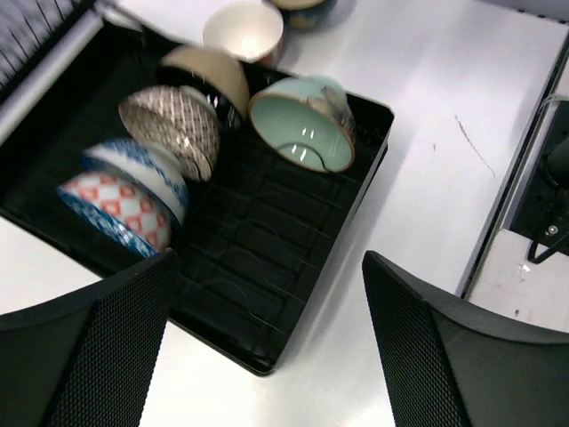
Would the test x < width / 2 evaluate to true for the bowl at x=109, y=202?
Yes.
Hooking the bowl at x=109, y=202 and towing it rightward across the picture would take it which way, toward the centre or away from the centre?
Toward the centre.
